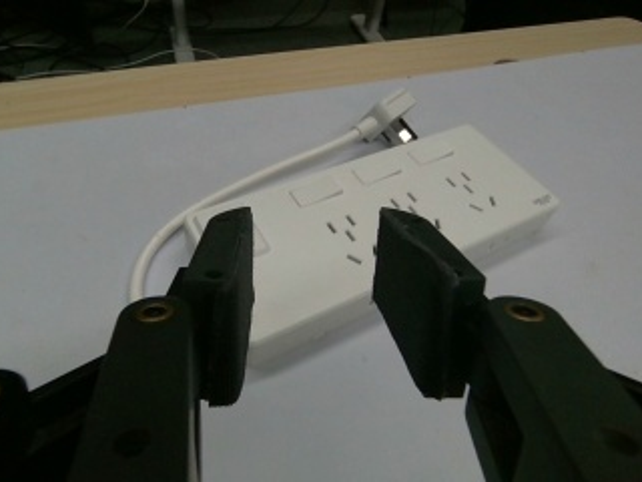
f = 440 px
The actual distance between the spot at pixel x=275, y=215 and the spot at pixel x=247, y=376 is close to 0.09m.
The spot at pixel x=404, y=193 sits 0.27m from the camera.
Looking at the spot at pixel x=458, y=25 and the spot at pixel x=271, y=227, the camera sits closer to the spot at pixel x=271, y=227.
